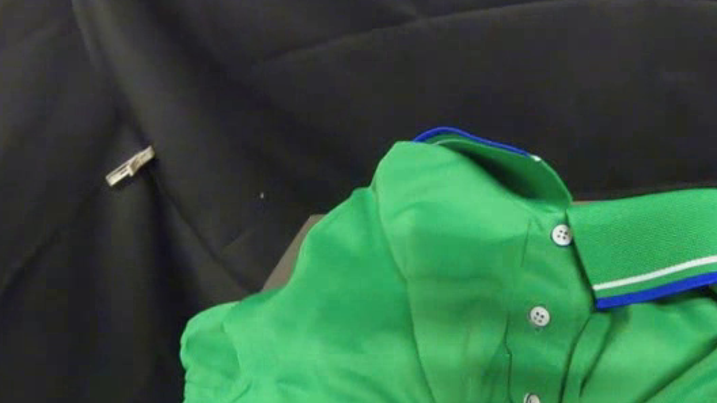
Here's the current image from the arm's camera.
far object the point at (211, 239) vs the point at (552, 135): The point at (211, 239).
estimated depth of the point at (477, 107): 656 mm.
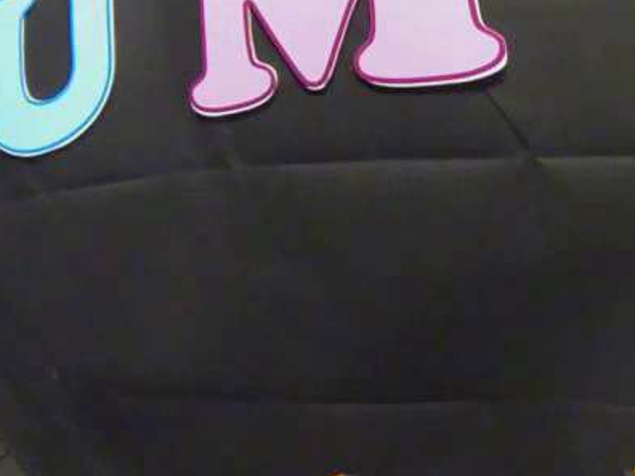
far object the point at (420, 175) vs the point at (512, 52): The point at (420, 175).
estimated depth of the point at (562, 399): 524 mm.
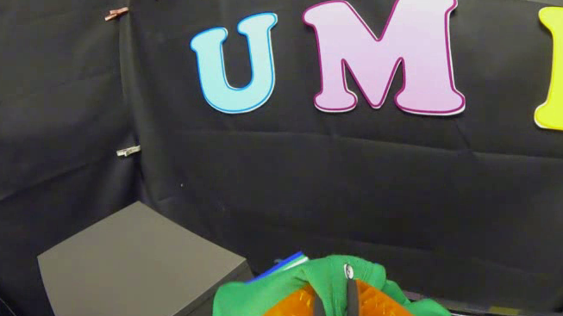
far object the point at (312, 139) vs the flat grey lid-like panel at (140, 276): The point at (312, 139).
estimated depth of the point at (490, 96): 443 mm.
